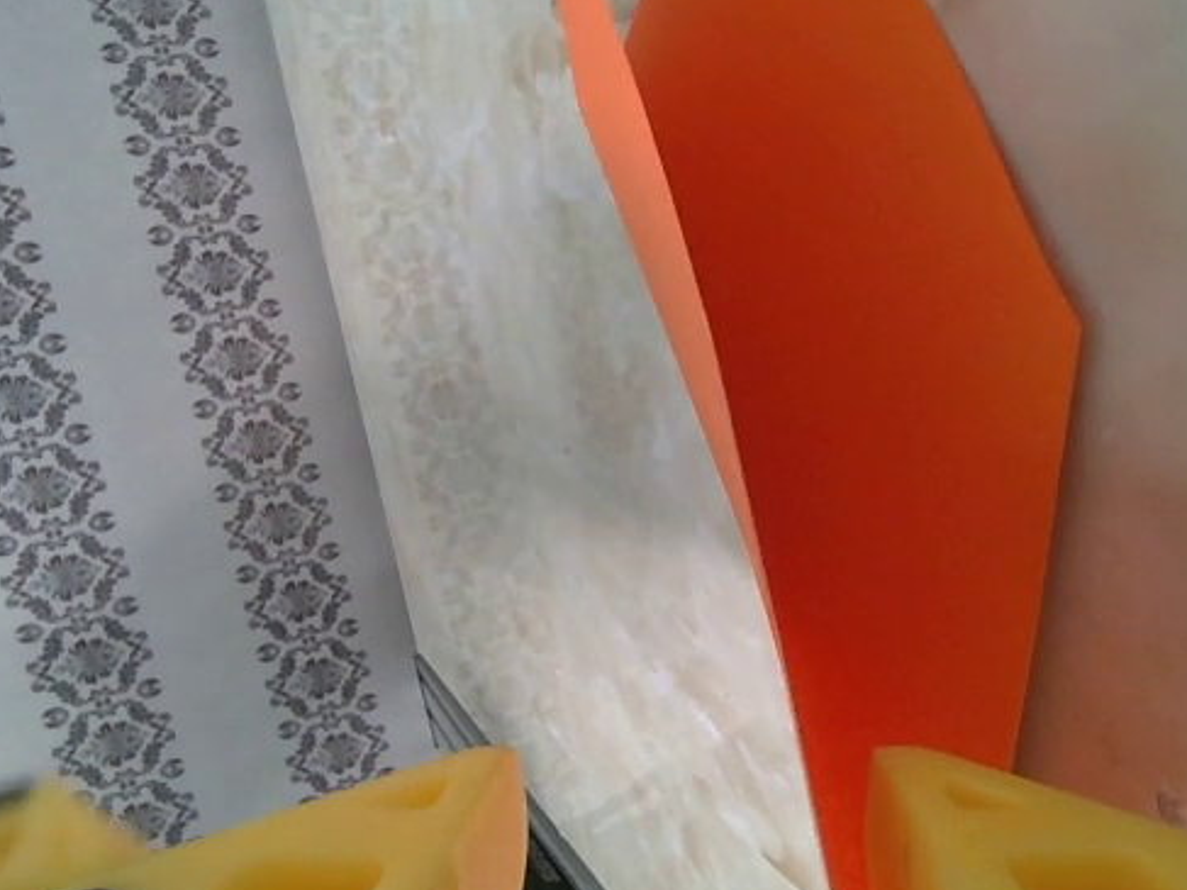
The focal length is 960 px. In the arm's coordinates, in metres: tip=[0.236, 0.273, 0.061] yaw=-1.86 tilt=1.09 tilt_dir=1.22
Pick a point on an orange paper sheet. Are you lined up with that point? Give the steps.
Orange paper sheet: at (932, 437)
Going straight down, the gripper lands at: (1077, 643)
Offset right in the image ≈ -0.022 m
Offset up in the image ≈ 0.019 m
Image right, in the arm's axes = (cos(yaw), sin(yaw)) = (cos(-1.86), sin(-1.86)) = (-0.285, -0.958)
Image up, in the arm's axes = (-sin(yaw), cos(yaw)) = (0.958, -0.285)
Move = offset right × image right + offset up × image up = -0.022 × (-0.285, -0.958) + 0.019 × (0.958, -0.285) = (0.024, 0.016) m
New position = tip + move = (0.236, 0.273) + (0.024, 0.016) = (0.260, 0.289) m
Length of the move = √(0.024² + 0.016²) = 0.029 m
Lined up (within 0.02 m)? 0.029 ≥ 0.02, so no
